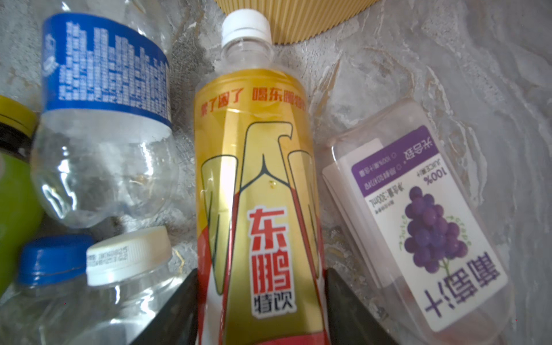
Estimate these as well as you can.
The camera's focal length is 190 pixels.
The vertical direction in the image that takes the gripper toward the gold-label bottle located at x=256, y=179 is up.
Gripper direction (vertical, image) to get away from the gold-labelled bottle located at x=254, y=149: down.
